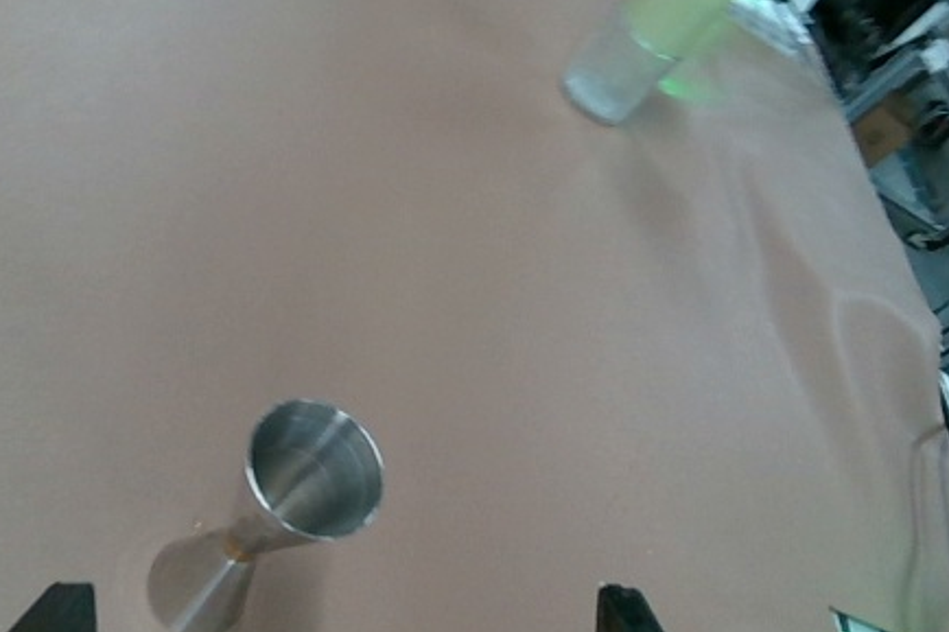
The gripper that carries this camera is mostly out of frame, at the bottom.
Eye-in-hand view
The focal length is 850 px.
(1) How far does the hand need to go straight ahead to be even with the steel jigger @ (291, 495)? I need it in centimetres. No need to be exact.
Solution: The steel jigger @ (291, 495): 12 cm.
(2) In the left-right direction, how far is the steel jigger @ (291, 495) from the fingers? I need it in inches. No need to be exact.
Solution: Around 1 in left.
